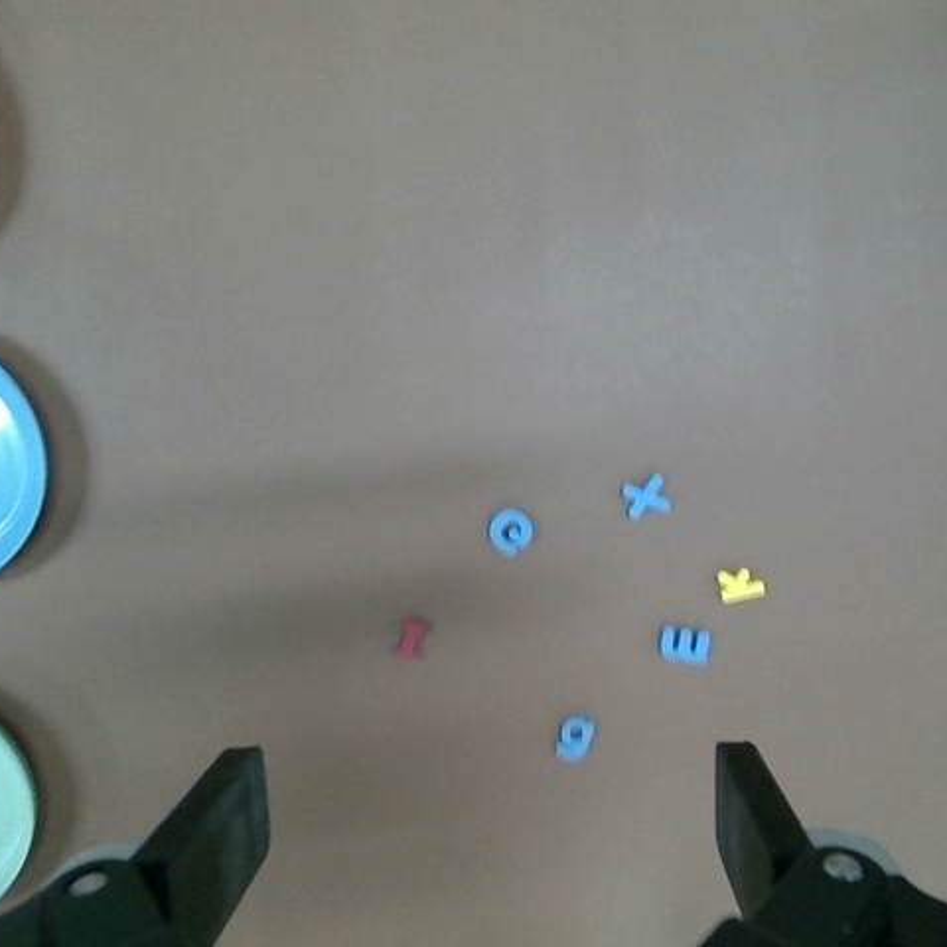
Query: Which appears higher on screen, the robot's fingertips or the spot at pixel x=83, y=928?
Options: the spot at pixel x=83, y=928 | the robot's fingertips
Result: the robot's fingertips
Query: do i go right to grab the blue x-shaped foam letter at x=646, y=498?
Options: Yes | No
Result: Yes
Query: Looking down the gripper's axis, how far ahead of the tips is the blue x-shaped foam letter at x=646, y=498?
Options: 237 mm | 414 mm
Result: 414 mm
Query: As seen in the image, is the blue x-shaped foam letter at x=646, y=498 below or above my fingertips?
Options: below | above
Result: above
